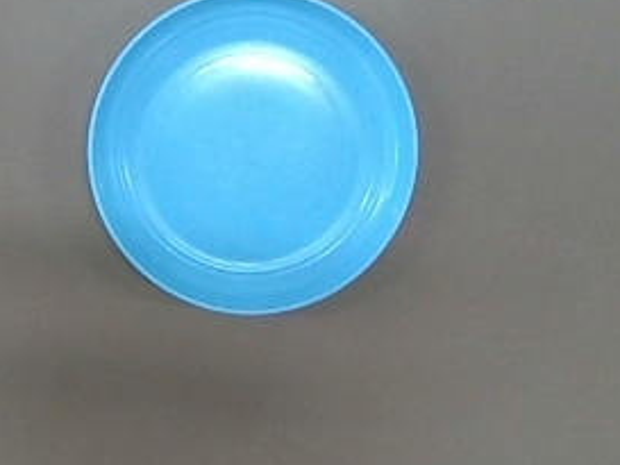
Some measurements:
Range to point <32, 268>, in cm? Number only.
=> 54.2
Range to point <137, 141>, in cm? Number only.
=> 52.6
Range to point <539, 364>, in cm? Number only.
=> 60.1
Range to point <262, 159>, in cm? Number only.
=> 54.4
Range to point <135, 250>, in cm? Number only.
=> 52.8
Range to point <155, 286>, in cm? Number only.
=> 55.4
